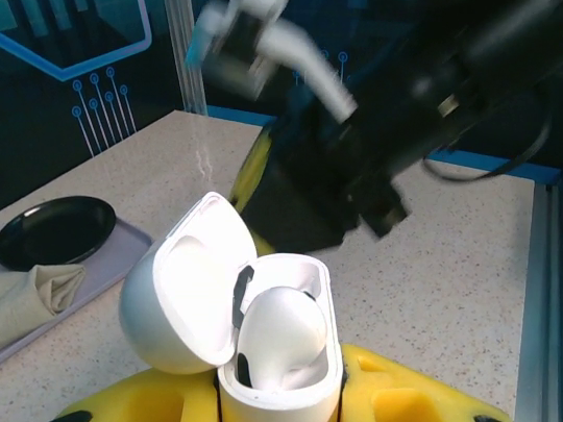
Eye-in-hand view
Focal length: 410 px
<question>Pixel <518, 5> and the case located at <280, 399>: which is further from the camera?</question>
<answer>Pixel <518, 5> is the more distant one.</answer>
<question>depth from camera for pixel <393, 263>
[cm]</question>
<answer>About 48.3 centimeters from the camera.</answer>
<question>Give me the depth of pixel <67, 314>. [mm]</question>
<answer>Its depth is about 424 millimeters.</answer>
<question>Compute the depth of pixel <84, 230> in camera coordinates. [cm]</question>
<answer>Approximately 53.6 centimeters.</answer>
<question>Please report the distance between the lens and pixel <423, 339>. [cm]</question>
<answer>Roughly 39.5 centimeters.</answer>
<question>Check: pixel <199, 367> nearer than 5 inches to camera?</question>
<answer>yes</answer>
